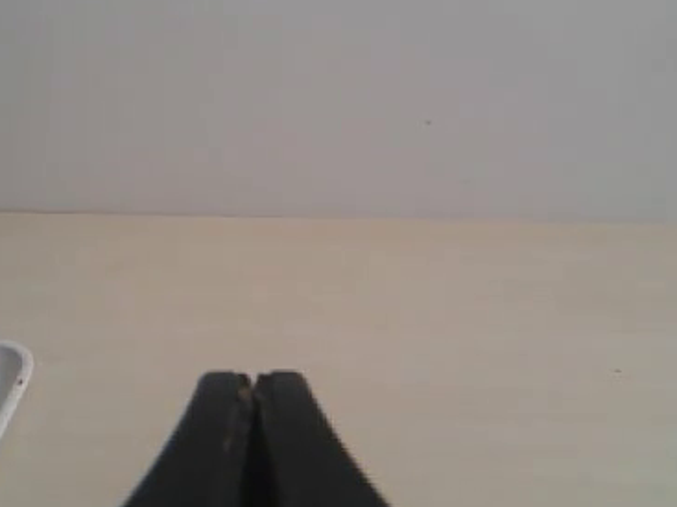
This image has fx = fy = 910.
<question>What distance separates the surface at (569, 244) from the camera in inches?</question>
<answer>roughly 26.2 inches</answer>
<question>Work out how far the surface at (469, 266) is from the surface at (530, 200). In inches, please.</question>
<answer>roughly 3.8 inches</answer>
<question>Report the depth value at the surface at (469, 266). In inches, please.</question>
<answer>roughly 24.6 inches</answer>
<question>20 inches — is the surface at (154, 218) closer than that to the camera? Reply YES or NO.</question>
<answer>NO</answer>
